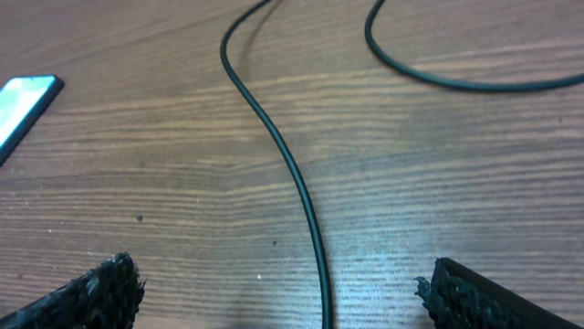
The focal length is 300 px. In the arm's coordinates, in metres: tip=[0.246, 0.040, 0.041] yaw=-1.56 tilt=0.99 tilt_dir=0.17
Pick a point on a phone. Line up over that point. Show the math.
Phone: at (29, 92)
Where the gripper would land: (315, 294)
Error right in the image ≈ -0.278 m
Error up in the image ≈ 0.188 m
Image right, in the arm's axes = (cos(yaw), sin(yaw)) = (cos(-1.56), sin(-1.56)) = (0.011, -1.000)
Image up, in the arm's axes = (-sin(yaw), cos(yaw)) = (1.000, 0.011)
Move = error right * image right + error up * image up = -0.278 * (0.011, -1.000) + 0.188 * (1.000, 0.011) = (0.185, 0.280) m
New position = tip + move = (0.246, 0.040) + (0.185, 0.280) = (0.431, 0.320) m
Distance to move = sqrt(0.185^2 + 0.280^2) = 0.336 m
Lined up to begin with (within 0.02 m)? 0.336 >= 0.02, so no
